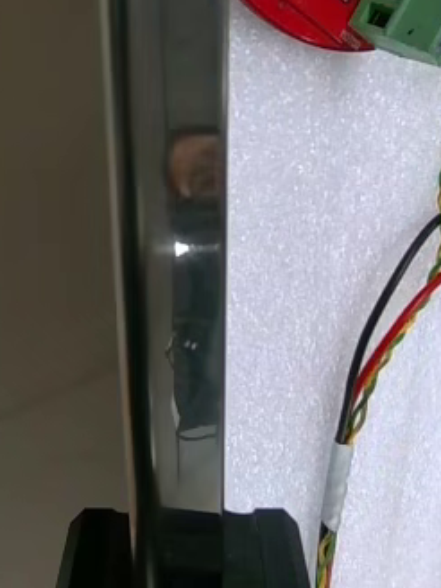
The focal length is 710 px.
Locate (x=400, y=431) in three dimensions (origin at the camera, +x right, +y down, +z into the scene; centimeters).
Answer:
(6.3, 4.7, 26.3)

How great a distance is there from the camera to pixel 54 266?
0.134 meters

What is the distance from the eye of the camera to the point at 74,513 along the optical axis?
16.3cm

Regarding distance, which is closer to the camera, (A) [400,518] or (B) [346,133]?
(B) [346,133]

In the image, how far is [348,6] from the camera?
0.154 meters

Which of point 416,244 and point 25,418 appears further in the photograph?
point 416,244

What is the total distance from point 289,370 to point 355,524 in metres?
0.090

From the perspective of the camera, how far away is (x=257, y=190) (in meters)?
0.169

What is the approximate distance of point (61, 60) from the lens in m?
0.116

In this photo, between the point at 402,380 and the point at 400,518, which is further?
the point at 400,518

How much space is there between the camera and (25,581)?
16.1cm

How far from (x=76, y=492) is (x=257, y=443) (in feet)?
0.201

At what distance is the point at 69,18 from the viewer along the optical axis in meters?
0.114

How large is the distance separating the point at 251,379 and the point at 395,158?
0.243ft

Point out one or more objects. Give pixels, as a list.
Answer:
- metal tray (172, 61)

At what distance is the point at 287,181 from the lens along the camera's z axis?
17.5 centimetres

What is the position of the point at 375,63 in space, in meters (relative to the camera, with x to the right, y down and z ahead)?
(0.041, -0.060, 0.180)

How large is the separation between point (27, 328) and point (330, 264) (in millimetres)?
94
